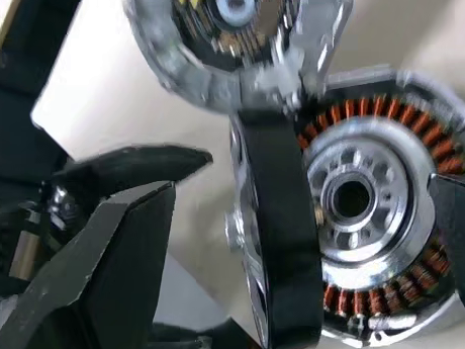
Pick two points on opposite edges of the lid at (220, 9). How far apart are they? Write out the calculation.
Physical size: about 8.6 cm
Opposite edges: (127, 9), (350, 9)
Size in the image = 350 - 127 = 223 px
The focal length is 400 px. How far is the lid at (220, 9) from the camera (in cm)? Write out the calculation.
Distance from the camera = focal length * physical size / size in the image = 400 * 8.6 / 223 = 15.4 cm
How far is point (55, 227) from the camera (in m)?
0.189
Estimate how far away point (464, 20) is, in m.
0.162
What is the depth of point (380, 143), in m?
0.147
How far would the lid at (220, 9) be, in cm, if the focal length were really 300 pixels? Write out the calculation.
Distance from the camera = focal length * physical size / size in the image = 300 * 8.6 / 223 = 11.6 cm
